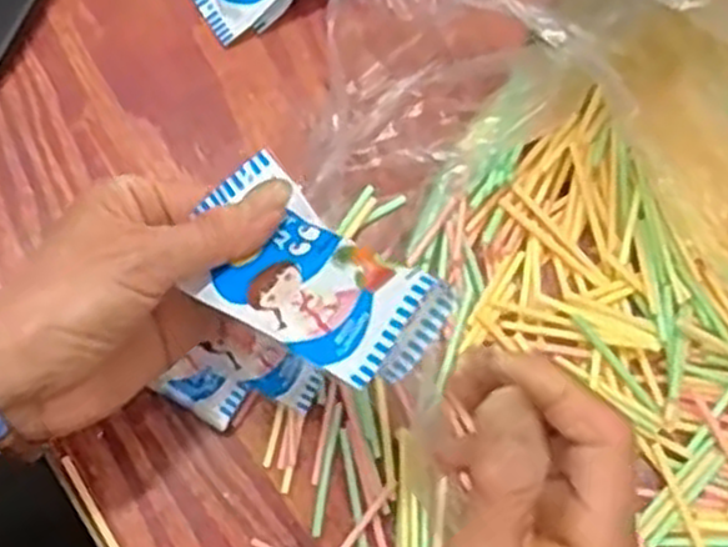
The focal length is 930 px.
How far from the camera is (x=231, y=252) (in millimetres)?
328

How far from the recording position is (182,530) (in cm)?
39.9

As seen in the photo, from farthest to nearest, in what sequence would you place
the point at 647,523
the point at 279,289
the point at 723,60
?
1. the point at 647,523
2. the point at 723,60
3. the point at 279,289

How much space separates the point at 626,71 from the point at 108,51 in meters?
0.250

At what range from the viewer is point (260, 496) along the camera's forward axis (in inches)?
16.02

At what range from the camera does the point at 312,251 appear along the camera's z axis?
1.048ft

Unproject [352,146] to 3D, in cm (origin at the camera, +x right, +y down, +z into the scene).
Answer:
(-0.6, -6.0, 44.5)

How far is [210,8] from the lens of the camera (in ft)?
1.555

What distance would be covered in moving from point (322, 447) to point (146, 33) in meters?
0.228

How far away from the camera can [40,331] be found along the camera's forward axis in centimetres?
30.3

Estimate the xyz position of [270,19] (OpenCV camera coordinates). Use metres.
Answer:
(-0.048, -0.129, 0.473)

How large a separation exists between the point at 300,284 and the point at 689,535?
0.224 m

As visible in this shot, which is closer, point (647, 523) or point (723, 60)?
point (723, 60)

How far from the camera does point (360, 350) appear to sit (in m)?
0.295

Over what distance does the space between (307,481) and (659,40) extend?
23.6 cm

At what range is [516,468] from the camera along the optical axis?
0.936 feet

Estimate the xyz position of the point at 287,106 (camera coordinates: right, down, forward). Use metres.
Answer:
(-0.038, -0.083, 0.467)

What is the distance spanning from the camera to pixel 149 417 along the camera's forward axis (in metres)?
0.412

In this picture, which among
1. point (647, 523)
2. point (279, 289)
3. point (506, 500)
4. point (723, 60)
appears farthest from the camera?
point (647, 523)

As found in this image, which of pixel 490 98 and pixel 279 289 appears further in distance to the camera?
pixel 490 98

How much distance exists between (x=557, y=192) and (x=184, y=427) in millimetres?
209

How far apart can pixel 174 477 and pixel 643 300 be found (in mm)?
231

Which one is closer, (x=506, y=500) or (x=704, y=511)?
(x=506, y=500)
